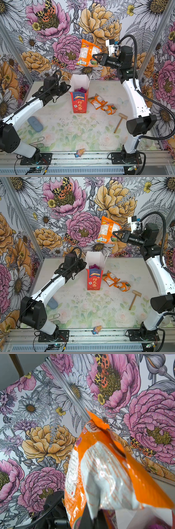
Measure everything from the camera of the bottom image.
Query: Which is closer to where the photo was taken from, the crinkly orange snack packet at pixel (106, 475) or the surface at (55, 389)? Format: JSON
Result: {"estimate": "crinkly orange snack packet at pixel (106, 475)"}
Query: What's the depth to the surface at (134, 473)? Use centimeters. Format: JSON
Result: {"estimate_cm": 6.3}
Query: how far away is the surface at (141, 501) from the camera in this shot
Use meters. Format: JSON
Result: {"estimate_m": 0.058}
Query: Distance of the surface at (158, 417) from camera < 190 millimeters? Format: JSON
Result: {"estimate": false}
